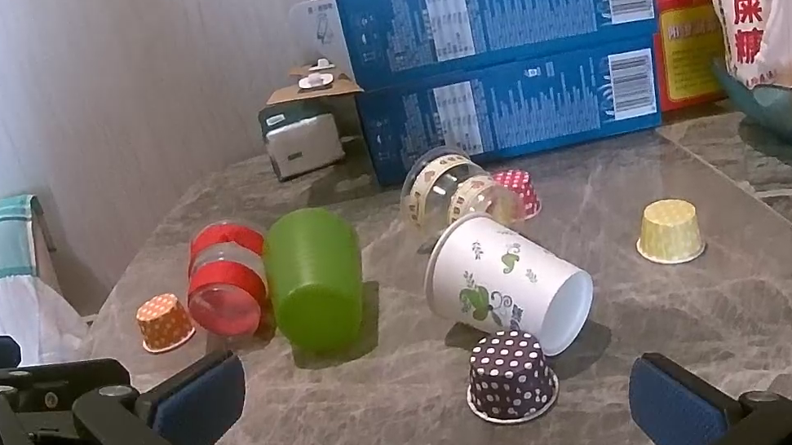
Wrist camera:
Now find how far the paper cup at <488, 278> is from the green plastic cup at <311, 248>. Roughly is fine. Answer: About 13 centimetres.
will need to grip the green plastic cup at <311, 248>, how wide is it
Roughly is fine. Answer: About 6 centimetres.
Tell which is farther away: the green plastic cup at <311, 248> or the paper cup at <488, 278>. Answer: The green plastic cup.
